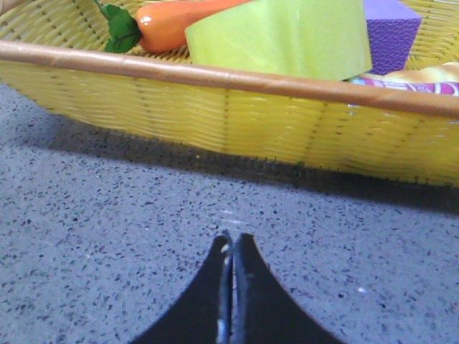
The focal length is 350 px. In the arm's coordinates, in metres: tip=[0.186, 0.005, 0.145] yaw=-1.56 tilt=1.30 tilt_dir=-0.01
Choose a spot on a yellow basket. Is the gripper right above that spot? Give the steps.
Yellow basket: pixel (215, 115)
Where the gripper would land: (228, 328)
Offset right in the picture ≈ -0.008 m
Offset up in the picture ≈ 0.089 m
Picture right, in the arm's axes = (cos(yaw), sin(yaw)) = (cos(-1.56), sin(-1.56)) = (0.011, -1.000)
Picture up, in the arm's axes = (-sin(yaw), cos(yaw)) = (1.000, 0.011)
Move = offset right × picture right + offset up × picture up = -0.008 × (0.011, -1.000) + 0.089 × (1.000, 0.011) = (0.089, 0.009) m
Target = tip + move = (0.186, 0.005) + (0.089, 0.009) = (0.275, 0.014) m
Length of the move = √(0.089² + 0.009²) = 0.089 m
Lined up (within 0.02 m)? 0.089 ≥ 0.02, so no
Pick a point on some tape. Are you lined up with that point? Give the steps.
Tape: pixel (287, 36)
Where the gripper would land: (228, 328)
Offset right in the picture ≈ 0.027 m
Offset up in the picture ≈ 0.106 m
Picture right, in the arm's axes = (cos(yaw), sin(yaw)) = (cos(-1.56), sin(-1.56)) = (0.011, -1.000)
Picture up, in the arm's axes = (-sin(yaw), cos(yaw)) = (1.000, 0.011)
Move = offset right × picture right + offset up × picture up = 0.027 × (0.011, -1.000) + 0.106 × (1.000, 0.011) = (0.106, -0.026) m
Target = tip + move = (0.186, 0.005) + (0.106, -0.026) = (0.292, -0.021) m
Length of the move = √(0.106² + (-0.026)²) = 0.109 m
Lined up (within 0.02 m)? 0.109 ≥ 0.02, so no
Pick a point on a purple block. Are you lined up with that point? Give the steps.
Purple block: pixel (390, 33)
Where the gripper would land: (228, 328)
Offset right in the picture ≈ 0.129 m
Offset up in the picture ≈ 0.214 m
Picture right, in the arm's axes = (cos(yaw), sin(yaw)) = (cos(-1.56), sin(-1.56)) = (0.011, -1.000)
Picture up, in the arm's axes = (-sin(yaw), cos(yaw)) = (1.000, 0.011)
Move = offset right × picture right + offset up × picture up = 0.129 × (0.011, -1.000) + 0.214 × (1.000, 0.011) = (0.215, -0.127) m
Target = tip + move = (0.186, 0.005) + (0.215, -0.127) = (0.401, -0.122) m
Length of the move = √(0.215² + (-0.127)²) = 0.250 m
Lined up (within 0.02 m)? 0.250 ≥ 0.02, so no
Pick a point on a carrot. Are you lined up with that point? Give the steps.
Carrot: pixel (180, 21)
Where the gripper would land: (228, 328)
Offset right in the picture ≈ -0.043 m
Offset up in the picture ≈ 0.256 m
Picture right, in the arm's axes = (cos(yaw), sin(yaw)) = (cos(-1.56), sin(-1.56)) = (0.011, -1.000)
Picture up, in the arm's axes = (-sin(yaw), cos(yaw)) = (1.000, 0.011)
Move = offset right × picture right + offset up × picture up = -0.043 × (0.011, -1.000) + 0.256 × (1.000, 0.011) = (0.256, 0.046) m
Target = tip + move = (0.186, 0.005) + (0.256, 0.046) = (0.442, 0.051) m
Length of the move = √(0.256² + 0.046²) = 0.260 m
Lined up (within 0.02 m)? 0.260 ≥ 0.02, so no
